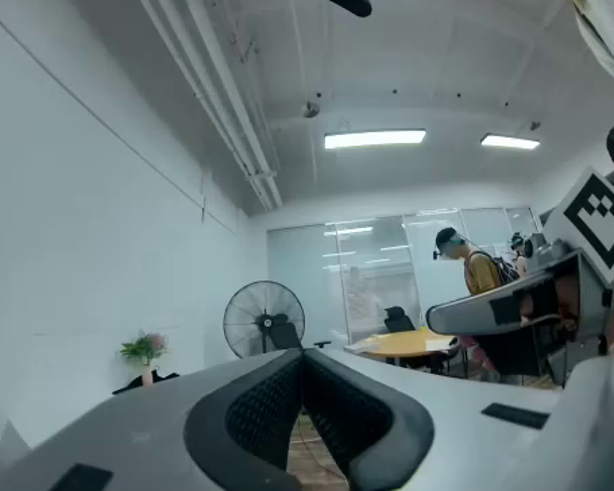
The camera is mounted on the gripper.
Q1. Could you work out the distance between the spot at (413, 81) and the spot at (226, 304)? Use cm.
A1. approx. 360.3 cm

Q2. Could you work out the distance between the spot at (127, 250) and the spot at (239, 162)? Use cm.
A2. approx. 147.6 cm

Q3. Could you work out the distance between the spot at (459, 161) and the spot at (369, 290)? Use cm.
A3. approx. 291.8 cm

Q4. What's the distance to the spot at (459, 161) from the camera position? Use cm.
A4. approx. 313.0 cm

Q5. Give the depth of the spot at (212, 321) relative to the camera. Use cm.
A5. approx. 170.4 cm

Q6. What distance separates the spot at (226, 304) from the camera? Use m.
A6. approx. 2.032 m

